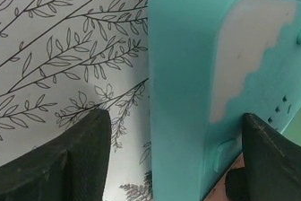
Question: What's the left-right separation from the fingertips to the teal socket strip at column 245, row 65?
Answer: Approximately 0.026 metres right.

